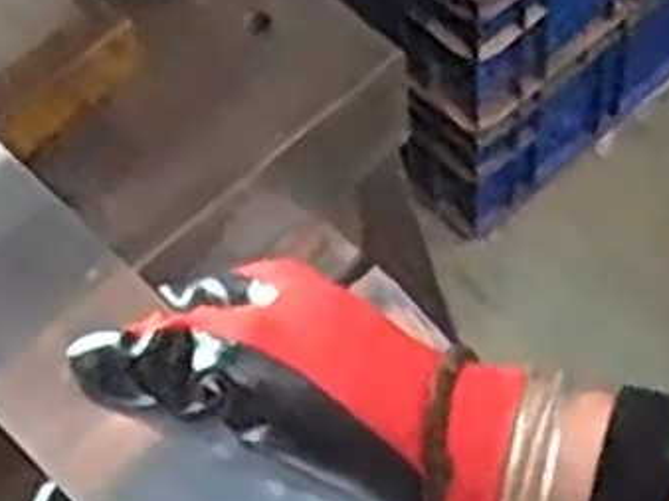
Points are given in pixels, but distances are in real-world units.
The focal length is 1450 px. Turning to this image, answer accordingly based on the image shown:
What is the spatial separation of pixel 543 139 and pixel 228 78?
2.295ft

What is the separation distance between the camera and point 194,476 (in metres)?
0.430

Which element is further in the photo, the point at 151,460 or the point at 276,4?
the point at 276,4

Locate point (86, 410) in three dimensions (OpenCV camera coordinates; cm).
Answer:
(-7.4, 4.8, 43.9)

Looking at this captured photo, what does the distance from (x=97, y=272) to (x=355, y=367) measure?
3.98 inches

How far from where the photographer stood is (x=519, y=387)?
40.0 centimetres

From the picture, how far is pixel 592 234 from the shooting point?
127.3 cm

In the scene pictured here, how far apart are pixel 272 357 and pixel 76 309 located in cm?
8.2

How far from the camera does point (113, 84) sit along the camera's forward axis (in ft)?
1.825

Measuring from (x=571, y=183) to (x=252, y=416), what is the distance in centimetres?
92.1

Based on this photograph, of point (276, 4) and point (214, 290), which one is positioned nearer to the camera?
point (214, 290)

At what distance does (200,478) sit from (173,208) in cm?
14.5

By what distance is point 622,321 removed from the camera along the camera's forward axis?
4.076ft

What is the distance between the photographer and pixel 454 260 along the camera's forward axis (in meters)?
1.284

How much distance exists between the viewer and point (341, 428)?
15.81 inches

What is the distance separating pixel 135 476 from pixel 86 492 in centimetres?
1.5

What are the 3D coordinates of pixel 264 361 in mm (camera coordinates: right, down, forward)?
(-19, 31, 402)

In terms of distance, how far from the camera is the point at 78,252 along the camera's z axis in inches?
18.41

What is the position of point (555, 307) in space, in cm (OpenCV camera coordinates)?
(19.2, 5.0, 125.5)

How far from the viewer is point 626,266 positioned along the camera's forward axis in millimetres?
1260
